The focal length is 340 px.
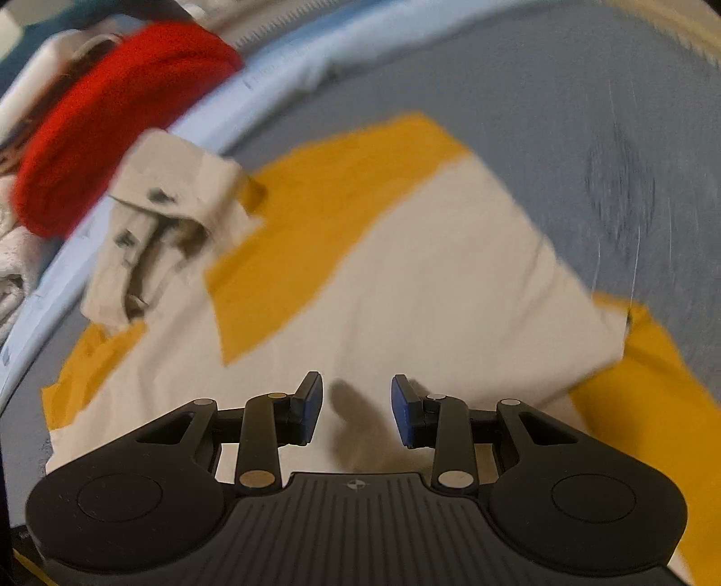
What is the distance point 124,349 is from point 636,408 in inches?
16.51

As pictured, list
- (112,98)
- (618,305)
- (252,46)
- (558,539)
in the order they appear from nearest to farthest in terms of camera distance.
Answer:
(558,539) → (618,305) → (112,98) → (252,46)

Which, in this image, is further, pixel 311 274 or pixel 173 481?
pixel 311 274

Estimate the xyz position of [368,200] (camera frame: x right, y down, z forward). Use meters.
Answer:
(0.007, -0.080, 0.259)

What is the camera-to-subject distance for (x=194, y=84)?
1.550ft

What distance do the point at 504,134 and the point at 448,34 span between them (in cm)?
31.1

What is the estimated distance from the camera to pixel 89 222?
0.491m

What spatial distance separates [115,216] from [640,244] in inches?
22.28

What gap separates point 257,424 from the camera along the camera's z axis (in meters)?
0.081

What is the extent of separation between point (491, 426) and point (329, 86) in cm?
49.1

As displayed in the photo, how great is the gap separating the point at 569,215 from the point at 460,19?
1.509 feet

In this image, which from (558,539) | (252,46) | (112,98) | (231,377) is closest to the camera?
(558,539)

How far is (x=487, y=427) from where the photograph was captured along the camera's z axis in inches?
3.42

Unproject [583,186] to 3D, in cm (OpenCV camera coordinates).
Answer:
(17.7, -9.0, 21.3)

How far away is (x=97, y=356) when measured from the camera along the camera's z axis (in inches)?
11.80

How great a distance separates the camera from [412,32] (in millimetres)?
413

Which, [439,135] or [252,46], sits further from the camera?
[252,46]

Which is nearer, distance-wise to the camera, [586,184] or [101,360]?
[586,184]

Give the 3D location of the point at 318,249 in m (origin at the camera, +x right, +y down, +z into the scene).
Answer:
(-0.030, -0.038, 0.250)

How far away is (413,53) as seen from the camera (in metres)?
0.403

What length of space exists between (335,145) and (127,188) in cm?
24.7

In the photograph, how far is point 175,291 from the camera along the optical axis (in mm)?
301

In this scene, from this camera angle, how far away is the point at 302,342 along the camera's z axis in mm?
224
